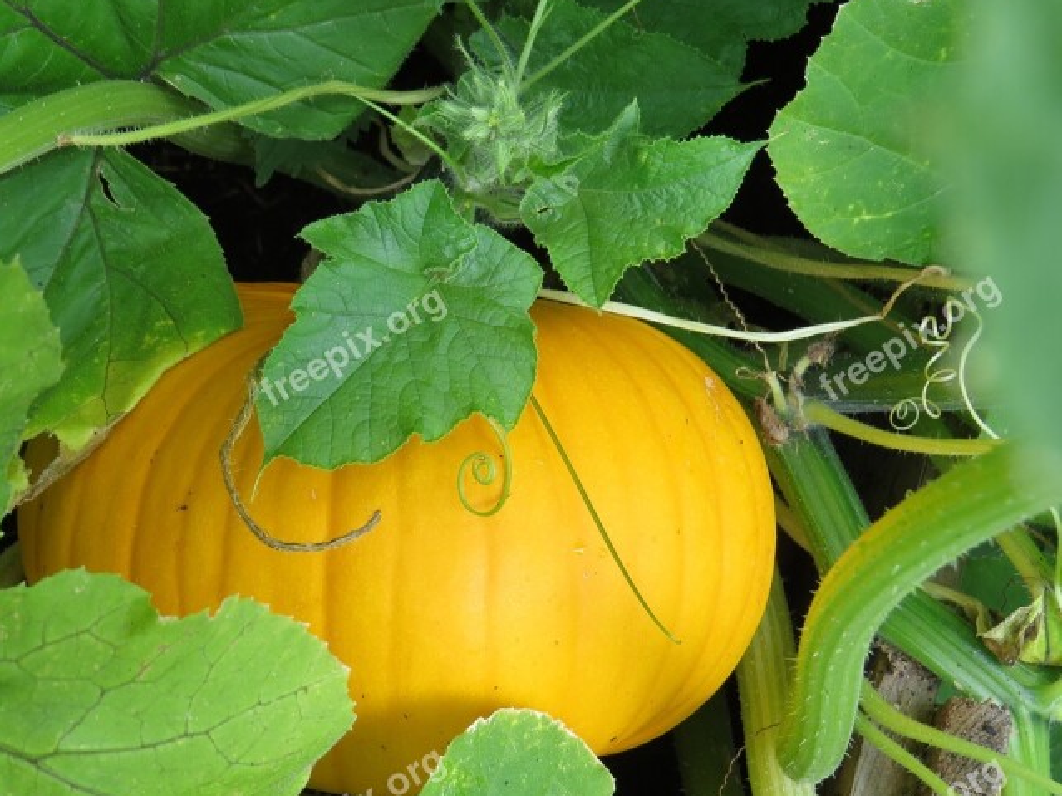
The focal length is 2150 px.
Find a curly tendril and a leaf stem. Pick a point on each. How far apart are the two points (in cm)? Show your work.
Curly tendril: at (486, 474), depth ≈ 82.2 cm
Leaf stem: at (723, 329), depth ≈ 85.3 cm
Difference across the image ≈ 11.1 cm
Depth difference = 85.3 - 82.2 = 3.1 cm
Distance = √(difference across the image² + depth difference²) = √(11.1² + 3.1²) = 11.5 cm
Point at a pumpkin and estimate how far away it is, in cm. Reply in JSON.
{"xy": [439, 557], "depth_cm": 83.0}
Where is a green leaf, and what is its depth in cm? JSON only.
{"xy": [876, 112], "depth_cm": 80.0}
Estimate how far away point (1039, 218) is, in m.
0.388
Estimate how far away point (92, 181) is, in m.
0.875
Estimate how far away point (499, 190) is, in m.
0.831
